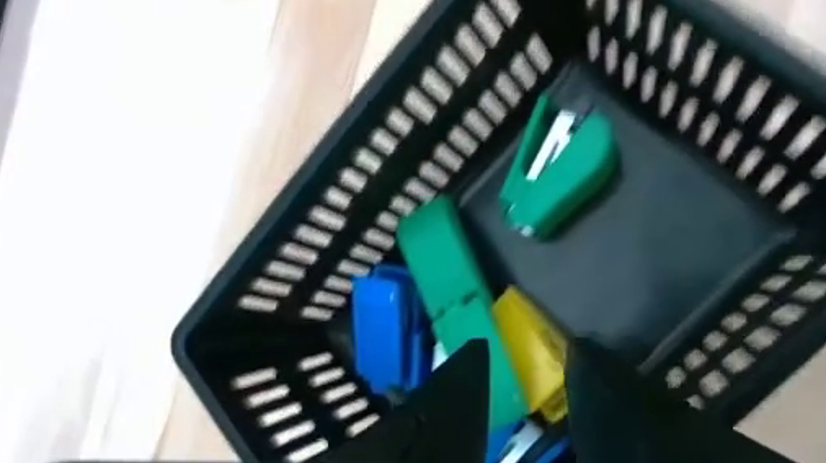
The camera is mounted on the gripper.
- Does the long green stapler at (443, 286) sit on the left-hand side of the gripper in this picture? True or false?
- True
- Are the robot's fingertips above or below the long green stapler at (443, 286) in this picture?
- Below
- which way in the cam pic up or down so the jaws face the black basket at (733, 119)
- Up
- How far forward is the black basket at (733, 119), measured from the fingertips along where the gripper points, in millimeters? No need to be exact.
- 34 millimetres
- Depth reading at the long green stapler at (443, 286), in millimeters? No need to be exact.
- 155 millimetres
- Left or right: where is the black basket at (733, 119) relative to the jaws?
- Right
